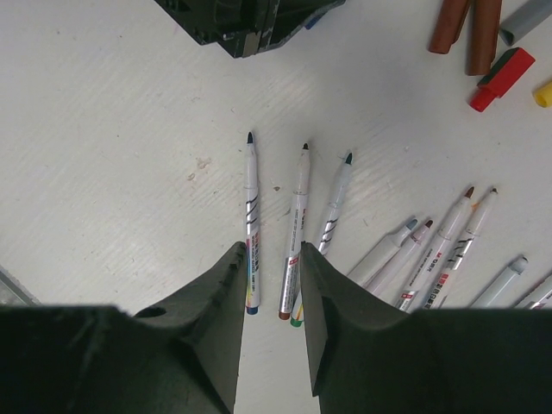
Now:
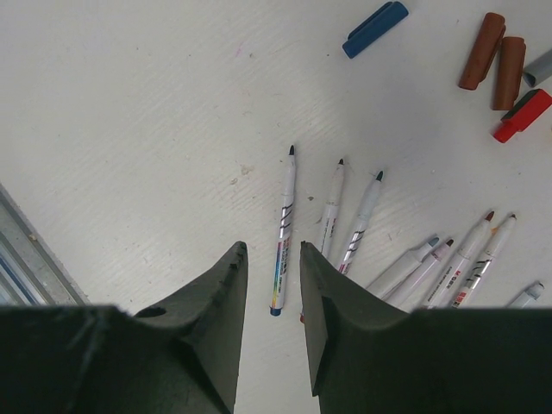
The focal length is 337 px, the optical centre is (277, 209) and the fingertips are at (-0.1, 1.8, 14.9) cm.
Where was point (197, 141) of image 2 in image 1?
[144, 135]
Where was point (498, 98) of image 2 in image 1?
[473, 62]
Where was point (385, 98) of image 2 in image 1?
[349, 71]
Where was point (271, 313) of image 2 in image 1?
[247, 312]
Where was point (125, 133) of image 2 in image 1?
[63, 132]
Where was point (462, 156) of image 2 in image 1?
[437, 129]
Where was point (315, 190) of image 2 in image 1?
[280, 179]
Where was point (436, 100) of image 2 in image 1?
[405, 68]
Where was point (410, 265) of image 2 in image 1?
[389, 250]
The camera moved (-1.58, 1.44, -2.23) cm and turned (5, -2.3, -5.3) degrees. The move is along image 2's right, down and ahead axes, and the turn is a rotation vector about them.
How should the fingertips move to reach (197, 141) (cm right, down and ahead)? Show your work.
Match in image 1: (144, 135)
Lens distortion: small
Corrected for the turn = (144, 135) rotated by (-5, 2.3, 5.3) degrees = (167, 155)
Shift in x = 167 - 197 = -30 px
Pixels from centre = 167 - 277 = -110 px
Depth = (focal length * move right - pixels from centre * move ahead) / shift = (337 * (-1.58) - (-110) * (-2.23)) / (-30) = (-532.46 - 245.3) / (-30) = -777.76 / (-30) = 25.9 cm
Right of the camera = (x - centre x) * depth / focal length = (197 - 277) * 25.9 / 337 = -6.1 cm
Down from the camera = (y - centre y) * depth / focal length = (141 - 209) * 25.9 / 337 = -5.2 cm
From the fingertips = (right, down, depth) - fingertips = (-6.1, -5.2, 25.9) - (-0.1, 1.8, 14.9) = (-6.0, -7.0, 11.0) cm
Between the fingers? no
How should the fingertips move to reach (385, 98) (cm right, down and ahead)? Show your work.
Match in image 1: (349, 71)
Lens distortion: small, but the parallax is too slight for a reliable depth
Depth by eye: about 22.6 cm
Right of the camera = (x - centre x) * depth / focal length = (385 - 277) * 22.6 / 337 = 7.2 cm
Down from the camera = (y - centre y) * depth / focal length = (98 - 209) * 22.6 / 337 = -7.4 cm
From the fingertips = (right, down, depth) - fingertips = (7.2, -7.4, 22.6) - (-0.1, 1.8, 14.9) = (7.3, -9.2, 7.7) cm
Between the fingers? no
